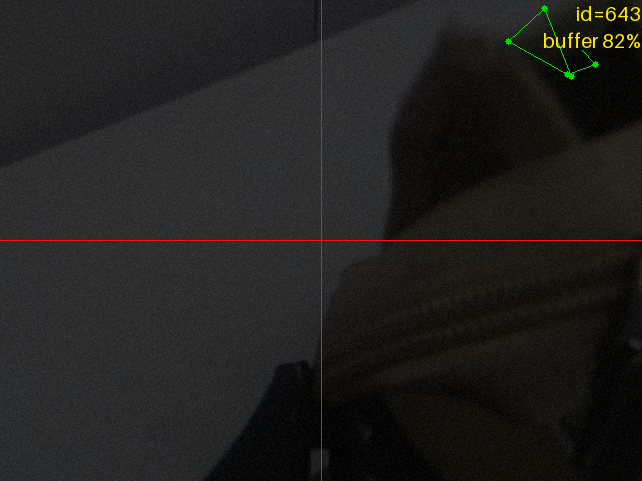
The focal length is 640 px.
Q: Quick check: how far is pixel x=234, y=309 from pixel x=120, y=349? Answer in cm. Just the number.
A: 5.7
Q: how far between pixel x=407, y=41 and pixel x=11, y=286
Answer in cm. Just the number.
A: 38.1
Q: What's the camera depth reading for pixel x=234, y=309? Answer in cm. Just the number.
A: 32.3
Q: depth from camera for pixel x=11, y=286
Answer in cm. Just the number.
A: 32.7
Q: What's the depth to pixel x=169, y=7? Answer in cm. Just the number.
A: 45.8
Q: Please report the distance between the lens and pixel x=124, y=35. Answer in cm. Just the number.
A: 44.5
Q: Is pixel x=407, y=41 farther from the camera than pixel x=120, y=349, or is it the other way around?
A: pixel x=407, y=41
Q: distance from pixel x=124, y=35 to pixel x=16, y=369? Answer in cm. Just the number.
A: 25.3
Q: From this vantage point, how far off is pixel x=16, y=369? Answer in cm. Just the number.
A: 29.0
